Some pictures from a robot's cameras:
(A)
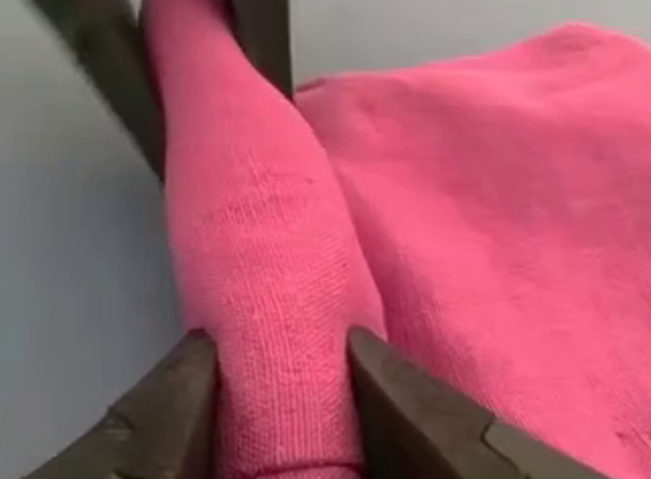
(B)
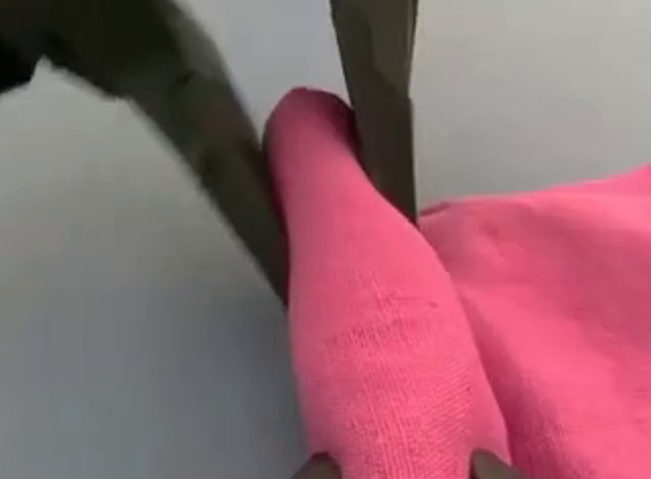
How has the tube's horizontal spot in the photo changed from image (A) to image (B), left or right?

right

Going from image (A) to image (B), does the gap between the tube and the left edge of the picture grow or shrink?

grow

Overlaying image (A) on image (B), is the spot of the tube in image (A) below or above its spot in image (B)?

above

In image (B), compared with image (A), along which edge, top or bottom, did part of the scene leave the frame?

bottom

